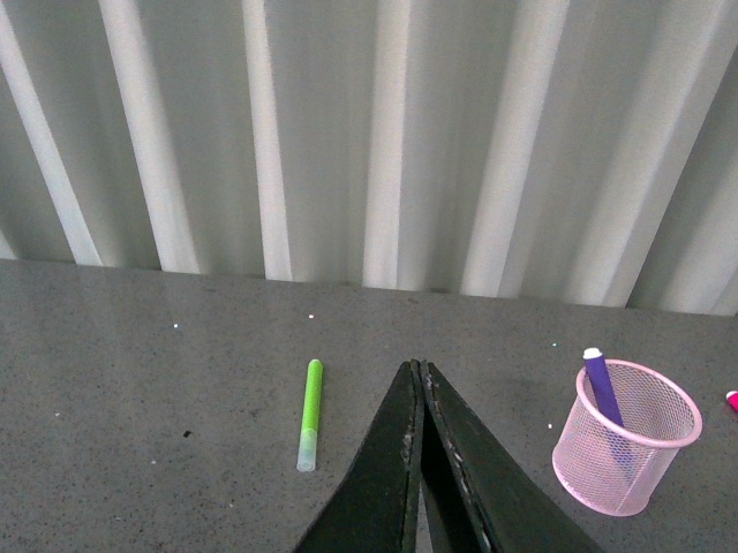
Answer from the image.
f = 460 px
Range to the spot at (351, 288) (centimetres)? 66.5
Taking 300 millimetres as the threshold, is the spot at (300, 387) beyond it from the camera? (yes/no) Yes
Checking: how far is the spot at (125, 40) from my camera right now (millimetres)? 499
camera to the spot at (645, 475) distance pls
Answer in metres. 0.348
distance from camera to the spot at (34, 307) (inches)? 23.3
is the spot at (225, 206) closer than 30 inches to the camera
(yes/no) Yes
